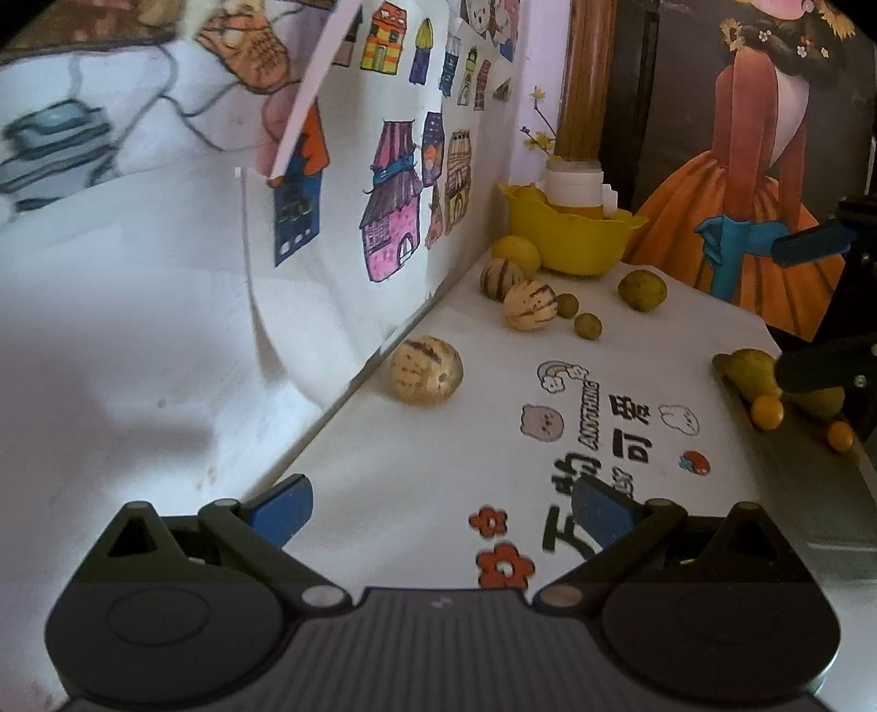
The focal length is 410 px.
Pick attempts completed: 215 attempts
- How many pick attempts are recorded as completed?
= 215 attempts
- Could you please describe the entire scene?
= A white tabletop printed with small cartoon designs and lettering holds striped round fruits, smaller round items and a yellow basket containing a white container. Colourful drawings of buildings cover the wall on the left, and a large picture of a figure in an orange dress and blue gloves stands in the background. Dark gripper parts with blue pads are visible at the bottom, and a tray holding fruit is on the right.
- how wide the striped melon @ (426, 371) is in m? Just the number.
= 0.050
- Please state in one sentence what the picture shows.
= The picture shows a gripper's view of a white table on which several round fruits, a yellow basket and a tray of fruit are placed beside a wall covered with drawings.
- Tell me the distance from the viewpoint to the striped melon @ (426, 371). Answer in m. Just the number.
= 0.266
